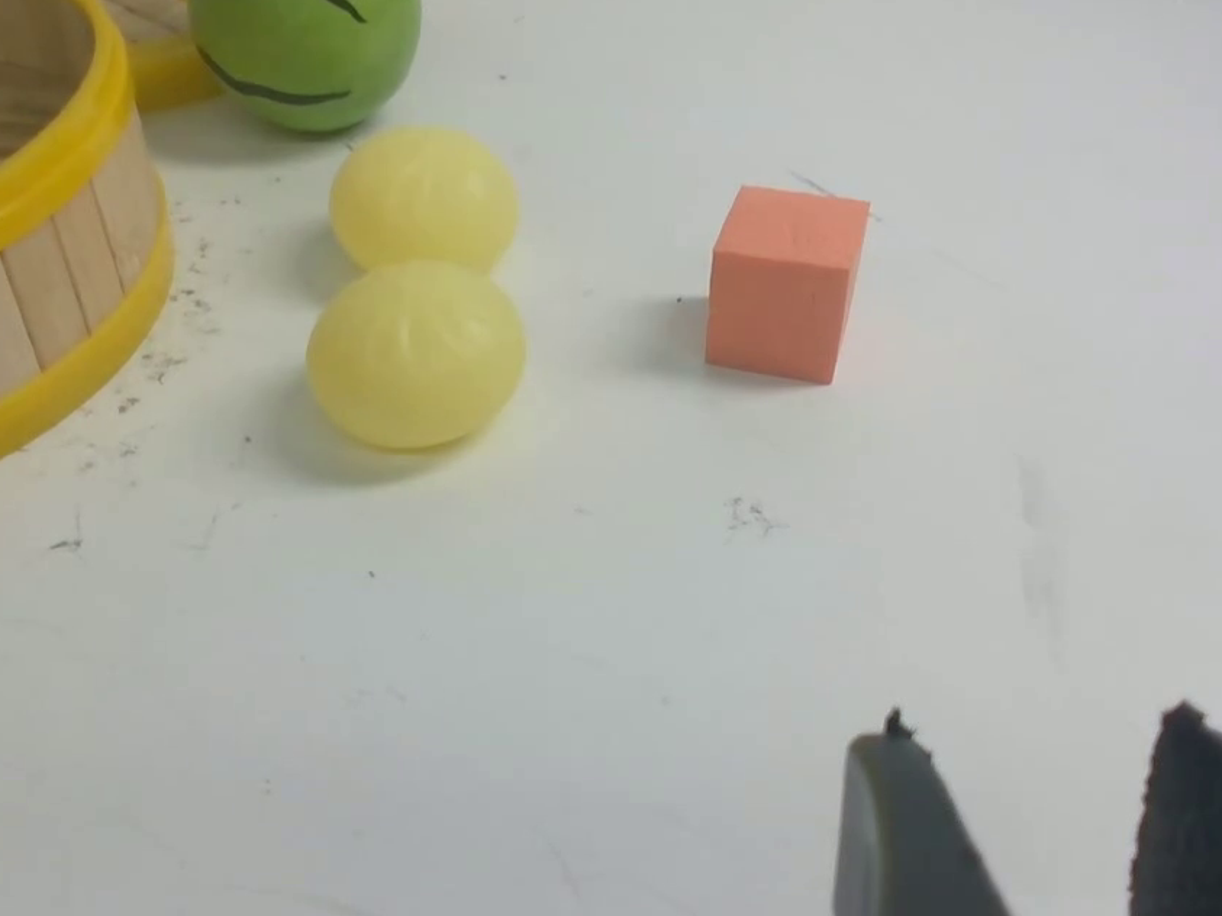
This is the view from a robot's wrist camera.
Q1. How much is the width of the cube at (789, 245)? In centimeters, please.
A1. To grasp the cube at (789, 245), the gripper must open about 3.6 centimeters.

